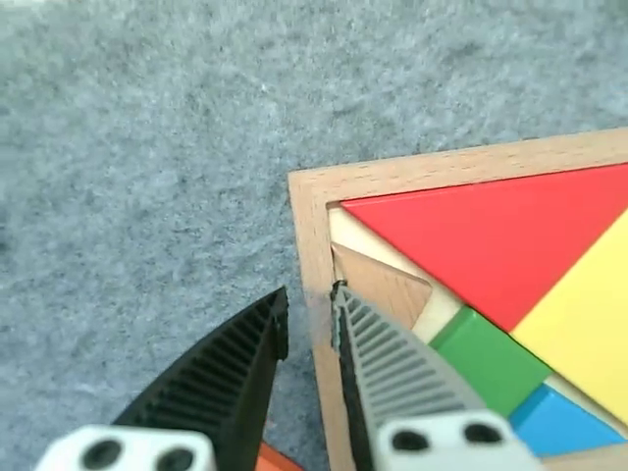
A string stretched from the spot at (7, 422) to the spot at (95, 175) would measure 4 inches.
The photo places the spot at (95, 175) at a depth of 5 inches.
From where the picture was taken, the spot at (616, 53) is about 5 inches away.
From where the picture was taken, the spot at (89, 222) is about 6 inches away.
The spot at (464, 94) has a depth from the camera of 5 inches.
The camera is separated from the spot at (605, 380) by 6 inches.
